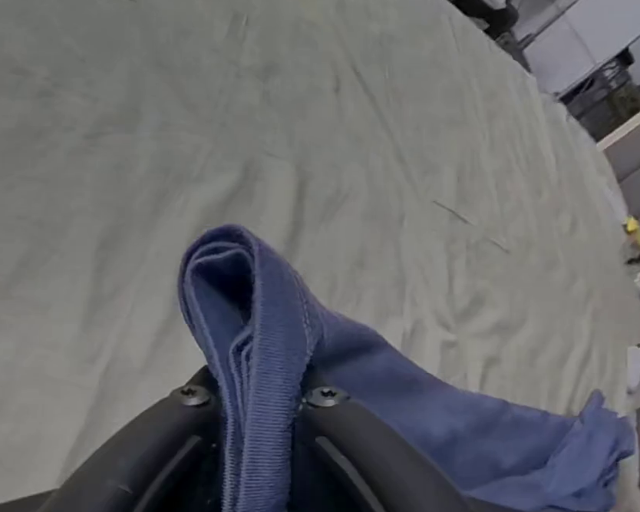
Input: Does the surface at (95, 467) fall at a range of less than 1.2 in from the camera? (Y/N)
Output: N
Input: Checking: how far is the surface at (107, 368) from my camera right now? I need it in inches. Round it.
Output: It's about 7 in away.
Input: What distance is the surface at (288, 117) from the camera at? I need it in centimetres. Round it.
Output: Its depth is about 34 cm.
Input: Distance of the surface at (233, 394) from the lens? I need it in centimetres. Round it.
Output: 9 cm.
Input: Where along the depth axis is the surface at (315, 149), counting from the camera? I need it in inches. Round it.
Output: About 14 in.
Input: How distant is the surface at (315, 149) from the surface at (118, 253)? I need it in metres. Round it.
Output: Best guess: 0.19 m.
